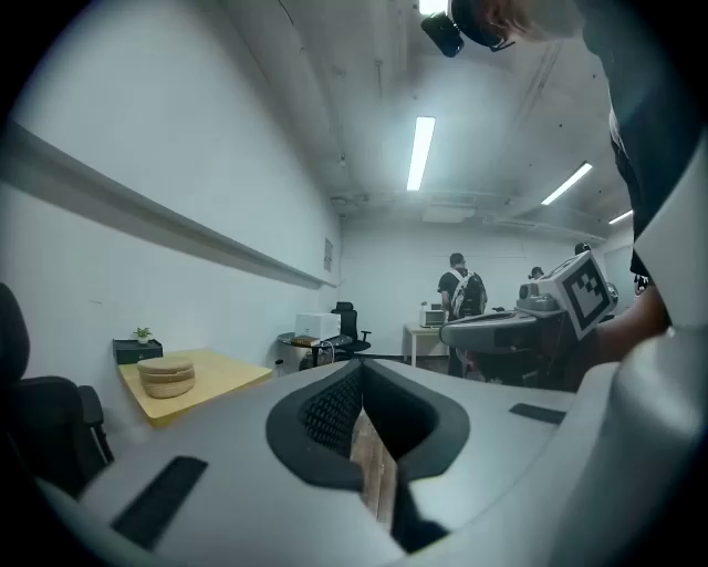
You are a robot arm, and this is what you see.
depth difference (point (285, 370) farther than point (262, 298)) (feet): 1.0
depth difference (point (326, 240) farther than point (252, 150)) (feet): 6.0
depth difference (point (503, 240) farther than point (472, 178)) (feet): 2.8
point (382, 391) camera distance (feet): 0.3
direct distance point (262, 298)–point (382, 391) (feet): 5.7
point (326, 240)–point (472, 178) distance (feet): 9.4
